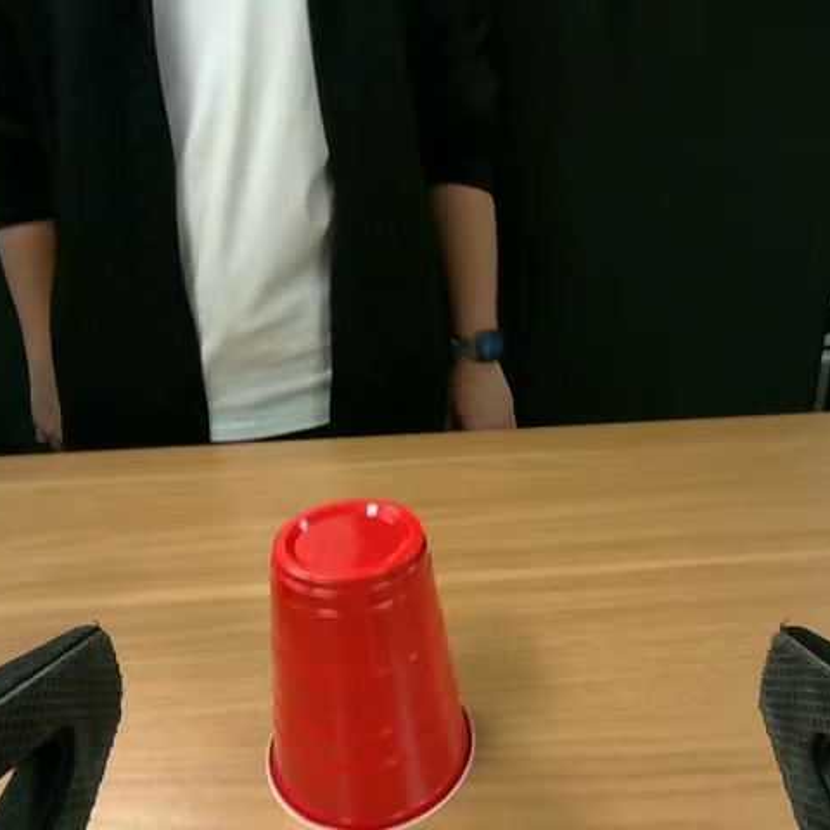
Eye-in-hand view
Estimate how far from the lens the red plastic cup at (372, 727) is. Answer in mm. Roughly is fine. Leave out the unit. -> 264
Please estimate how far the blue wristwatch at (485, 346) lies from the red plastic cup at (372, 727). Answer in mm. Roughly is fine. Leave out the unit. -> 508
